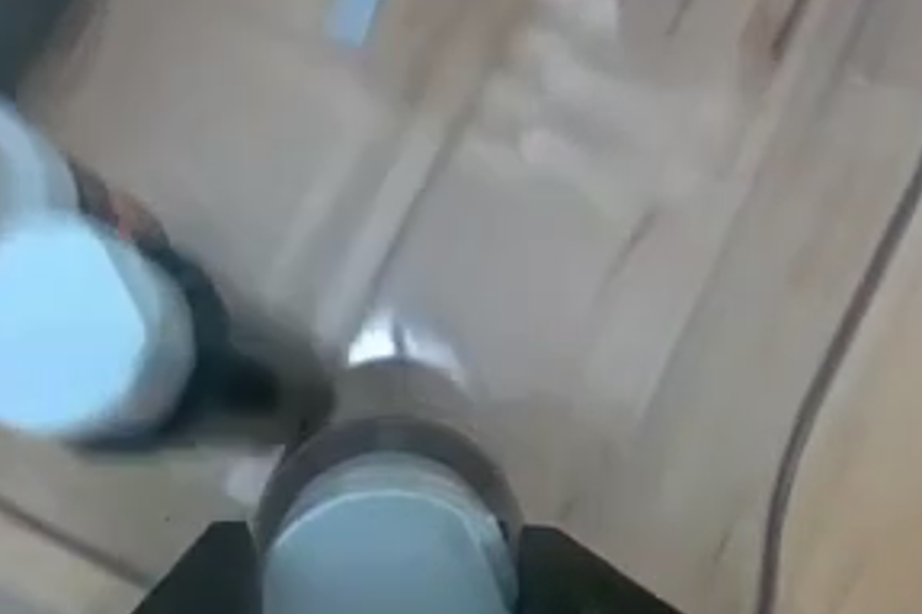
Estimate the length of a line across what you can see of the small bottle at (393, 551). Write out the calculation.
Actual size ≈ 2.4 cm
Edges: (260, 551), (517, 551)
Size in the image = 517 − 260 = 257 px
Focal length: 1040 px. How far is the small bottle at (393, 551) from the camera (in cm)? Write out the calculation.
Depth = focal length × actual size ÷ size in the image = 1040 × 2.4 ÷ 257 = 9.7 cm
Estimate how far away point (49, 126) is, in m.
0.239
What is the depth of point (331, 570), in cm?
9.5
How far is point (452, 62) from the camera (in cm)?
22.5
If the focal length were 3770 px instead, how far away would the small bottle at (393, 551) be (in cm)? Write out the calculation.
Depth = focal length × actual size ÷ size in the image = 3770 × 2.4 ÷ 257 = 35.2 cm
